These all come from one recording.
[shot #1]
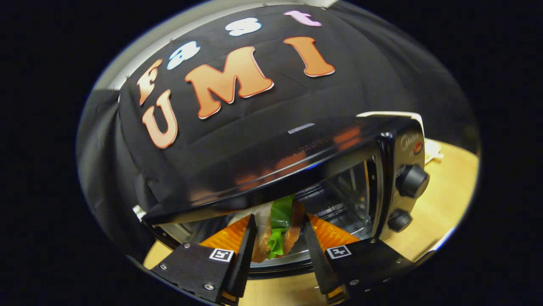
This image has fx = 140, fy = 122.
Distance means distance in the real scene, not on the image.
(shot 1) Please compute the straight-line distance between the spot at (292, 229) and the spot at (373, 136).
11.1 cm
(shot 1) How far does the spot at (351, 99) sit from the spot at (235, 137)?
52.6 cm
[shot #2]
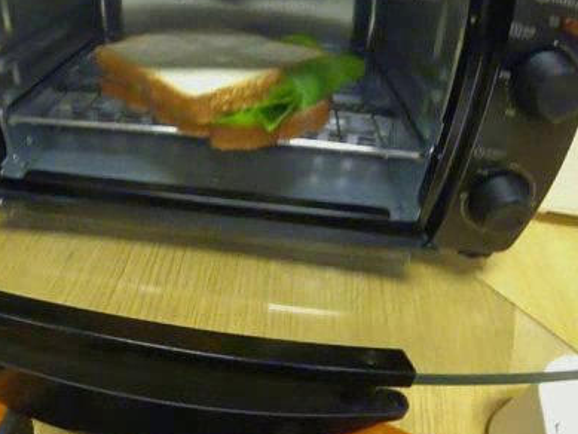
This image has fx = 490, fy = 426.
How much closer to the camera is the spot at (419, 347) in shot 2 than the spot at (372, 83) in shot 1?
22.6 cm
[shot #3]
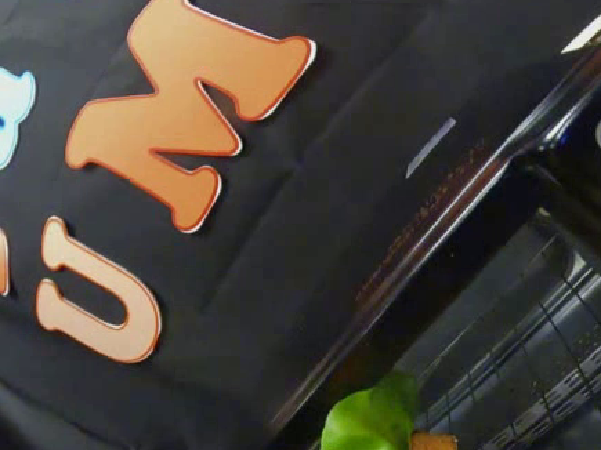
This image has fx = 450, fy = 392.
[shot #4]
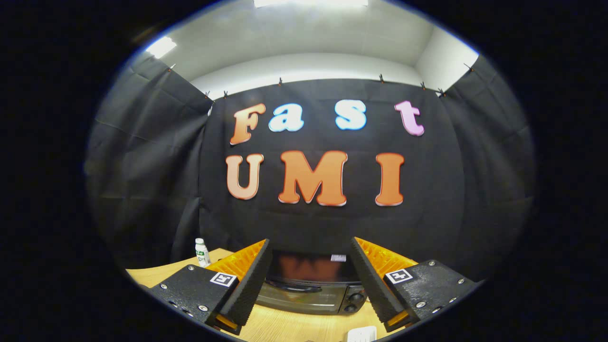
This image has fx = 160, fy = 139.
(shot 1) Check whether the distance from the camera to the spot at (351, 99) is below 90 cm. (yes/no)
yes
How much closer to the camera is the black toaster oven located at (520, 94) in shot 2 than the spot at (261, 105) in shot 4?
74.1 cm
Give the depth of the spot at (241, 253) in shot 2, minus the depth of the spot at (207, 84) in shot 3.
-31.6 cm
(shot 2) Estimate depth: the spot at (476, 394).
21.3 cm
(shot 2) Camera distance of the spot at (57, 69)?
28.5 cm
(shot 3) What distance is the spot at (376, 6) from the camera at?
50.7 cm
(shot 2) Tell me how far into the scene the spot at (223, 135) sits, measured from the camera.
22.7 cm
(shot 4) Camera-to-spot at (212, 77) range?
143.5 cm
